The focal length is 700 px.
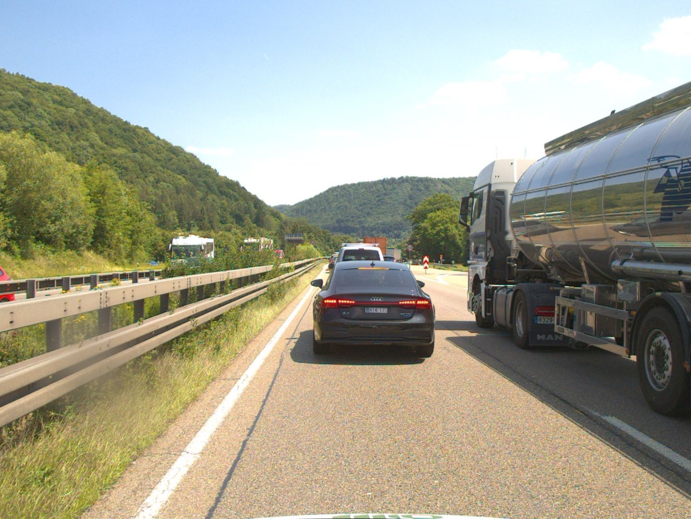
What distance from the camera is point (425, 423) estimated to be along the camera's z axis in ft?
21.4

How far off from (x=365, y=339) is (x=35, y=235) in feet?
198

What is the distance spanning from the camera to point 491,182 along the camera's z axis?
592 inches

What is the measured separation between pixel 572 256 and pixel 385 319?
3314mm

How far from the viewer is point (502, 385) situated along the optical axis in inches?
329

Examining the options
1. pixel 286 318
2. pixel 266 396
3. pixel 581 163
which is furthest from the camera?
pixel 286 318

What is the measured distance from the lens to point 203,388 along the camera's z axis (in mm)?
7737

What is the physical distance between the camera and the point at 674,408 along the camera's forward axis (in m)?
6.72

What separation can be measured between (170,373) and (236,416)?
1336 mm

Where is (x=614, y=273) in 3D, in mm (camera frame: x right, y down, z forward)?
(3769, 185, 9747)

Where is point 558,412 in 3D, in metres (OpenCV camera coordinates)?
(2.14, 1.47, 7.02)

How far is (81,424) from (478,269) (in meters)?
11.3

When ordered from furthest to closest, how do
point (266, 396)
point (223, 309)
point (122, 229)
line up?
point (122, 229) > point (223, 309) > point (266, 396)

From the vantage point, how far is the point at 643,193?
25.5 ft

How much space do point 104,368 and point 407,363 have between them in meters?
4.87

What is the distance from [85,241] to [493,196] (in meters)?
63.8

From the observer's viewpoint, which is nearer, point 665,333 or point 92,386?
point 92,386

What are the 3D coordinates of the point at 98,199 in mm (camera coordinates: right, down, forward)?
(-27400, -6338, 77519)

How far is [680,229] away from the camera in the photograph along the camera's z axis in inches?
279

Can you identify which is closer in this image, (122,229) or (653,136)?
(653,136)

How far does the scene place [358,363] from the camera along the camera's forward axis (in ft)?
32.7

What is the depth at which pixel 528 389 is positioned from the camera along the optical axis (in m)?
8.15

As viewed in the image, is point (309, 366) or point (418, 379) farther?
point (309, 366)
